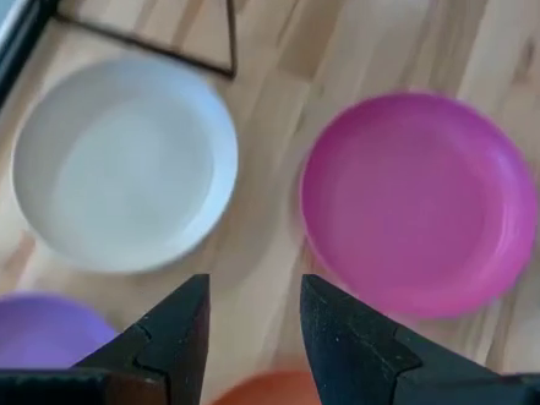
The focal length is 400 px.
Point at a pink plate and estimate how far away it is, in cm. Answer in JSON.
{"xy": [419, 193], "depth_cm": 35.6}
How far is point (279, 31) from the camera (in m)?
0.396
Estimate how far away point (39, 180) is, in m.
0.358
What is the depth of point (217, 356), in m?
0.337
